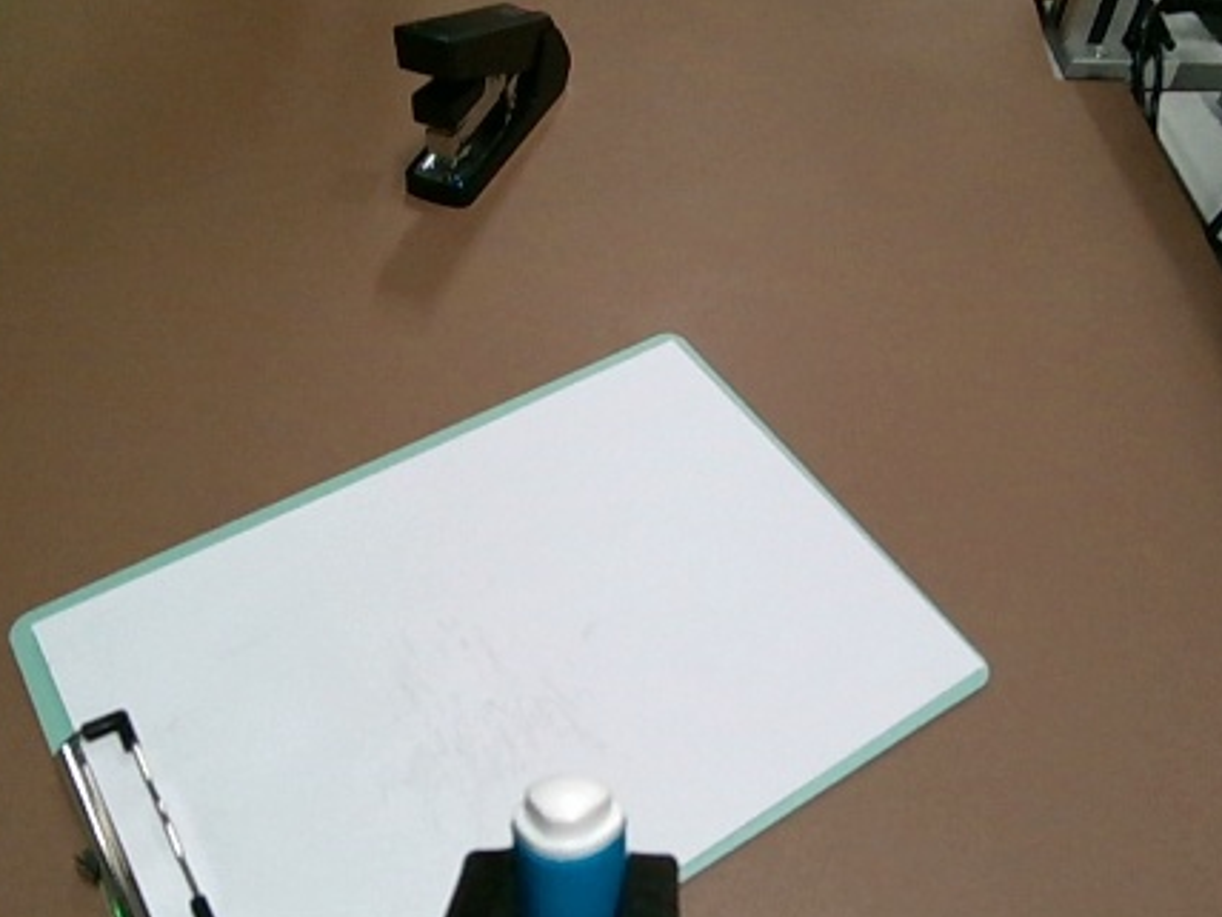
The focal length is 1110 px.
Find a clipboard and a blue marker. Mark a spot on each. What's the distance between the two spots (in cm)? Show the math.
Clipboard: pixel (601, 584), depth ~ 43.9 cm
Blue marker: pixel (569, 821), depth ~ 14.2 cm
Offset across the image ~ 1.7 cm
Depth offset = 43.9 - 14.2 = 29.7 cm
Straight-line distance = sqrt(offset across the image**2 + depth offset**2) = sqrt(1.7**2 + 29.7**2) = 29.7 cm
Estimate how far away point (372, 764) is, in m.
0.388
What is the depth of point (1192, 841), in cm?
38.6
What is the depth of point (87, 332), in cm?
51.6
